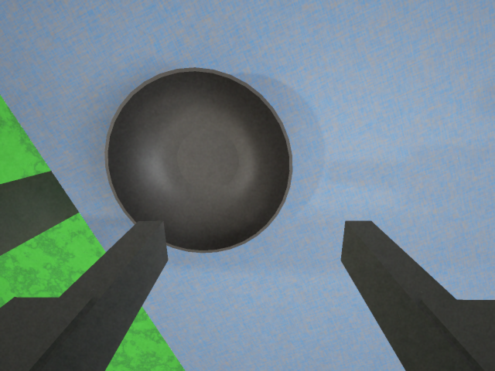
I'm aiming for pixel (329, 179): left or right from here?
Right

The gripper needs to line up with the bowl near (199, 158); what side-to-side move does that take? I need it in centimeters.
6.2 cm to the left

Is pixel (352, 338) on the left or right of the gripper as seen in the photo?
Right

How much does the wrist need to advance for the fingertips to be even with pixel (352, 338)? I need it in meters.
Approximately 0.165 m

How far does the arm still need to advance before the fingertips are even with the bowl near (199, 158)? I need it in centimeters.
Approximately 16.6 cm

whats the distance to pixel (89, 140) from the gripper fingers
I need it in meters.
Approximately 0.255 m

